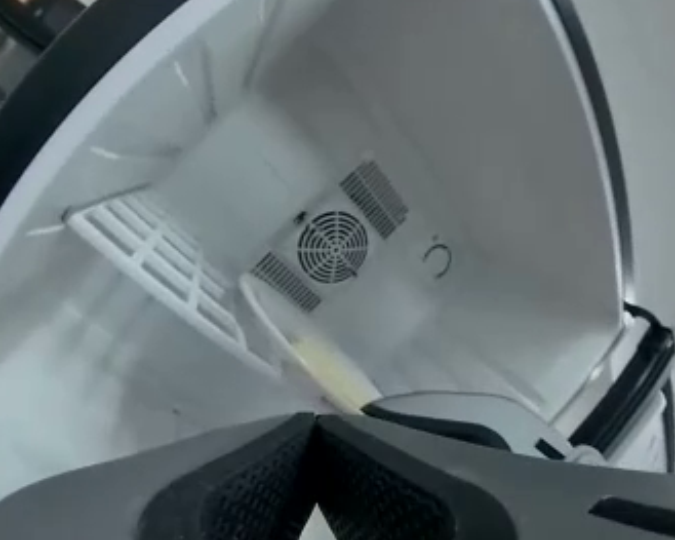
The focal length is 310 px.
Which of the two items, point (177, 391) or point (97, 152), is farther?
point (177, 391)

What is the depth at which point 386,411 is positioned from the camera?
0.171 metres

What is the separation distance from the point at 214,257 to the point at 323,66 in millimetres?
220

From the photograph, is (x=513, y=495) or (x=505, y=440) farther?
(x=505, y=440)

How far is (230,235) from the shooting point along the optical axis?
295 mm

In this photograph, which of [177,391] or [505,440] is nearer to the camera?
[505,440]

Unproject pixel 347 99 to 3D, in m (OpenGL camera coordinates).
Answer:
(0.013, 0.174, -0.293)

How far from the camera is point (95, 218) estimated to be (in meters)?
0.119

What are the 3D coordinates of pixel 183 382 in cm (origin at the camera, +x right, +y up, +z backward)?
(-17.8, -13.4, -32.6)

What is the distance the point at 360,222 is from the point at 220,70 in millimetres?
233

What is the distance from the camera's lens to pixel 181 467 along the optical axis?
0.062m

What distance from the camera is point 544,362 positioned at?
0.282 m

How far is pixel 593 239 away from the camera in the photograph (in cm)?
20.9

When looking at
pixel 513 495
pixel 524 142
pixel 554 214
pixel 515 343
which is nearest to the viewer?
pixel 513 495

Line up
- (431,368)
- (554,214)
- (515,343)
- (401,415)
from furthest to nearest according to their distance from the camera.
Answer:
1. (431,368)
2. (515,343)
3. (554,214)
4. (401,415)

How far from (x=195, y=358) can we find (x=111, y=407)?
0.108m

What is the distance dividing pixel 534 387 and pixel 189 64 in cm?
36.0

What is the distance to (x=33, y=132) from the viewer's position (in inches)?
2.48

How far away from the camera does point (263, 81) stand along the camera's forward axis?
255mm

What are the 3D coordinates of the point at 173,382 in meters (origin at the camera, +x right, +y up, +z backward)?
(-0.187, -0.132, -0.318)

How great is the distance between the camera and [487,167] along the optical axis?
0.249m

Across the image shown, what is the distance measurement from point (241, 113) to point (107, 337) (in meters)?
0.267

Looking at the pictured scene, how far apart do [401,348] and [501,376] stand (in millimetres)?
139
